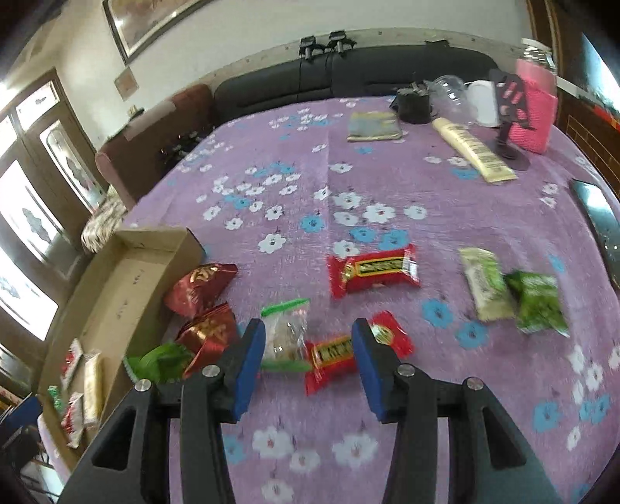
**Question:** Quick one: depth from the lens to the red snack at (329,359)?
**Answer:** 5.0in.

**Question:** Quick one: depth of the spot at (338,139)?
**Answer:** 12.7in.

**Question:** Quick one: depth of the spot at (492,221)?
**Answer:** 6.6in.

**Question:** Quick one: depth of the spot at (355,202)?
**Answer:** 8.8in.

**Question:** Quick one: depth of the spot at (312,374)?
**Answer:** 5.1in.

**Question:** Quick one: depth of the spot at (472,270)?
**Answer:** 5.5in.

